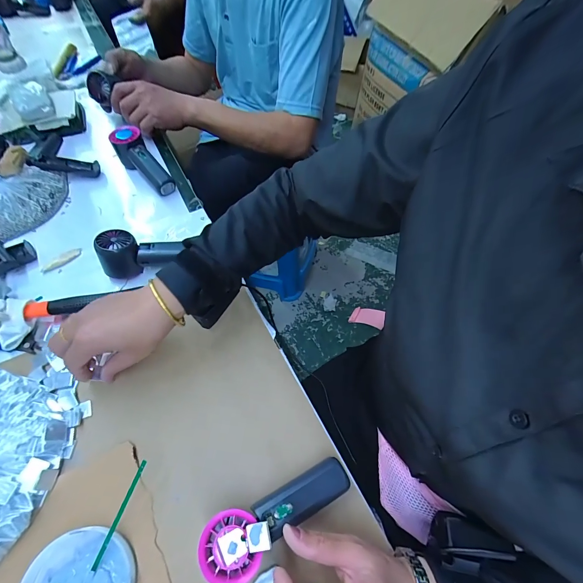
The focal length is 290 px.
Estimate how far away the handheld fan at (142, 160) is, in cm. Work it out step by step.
Opposite edges: (117, 127), (165, 196)
Actual span ≈ 15.7 cm
Apparent span = √((165 − 117)² + (196 − 127)²) = 84 px
Depth = focal length × actual span ÷ apparent span = 290 × 15.7 ÷ 84 = 54.2 cm
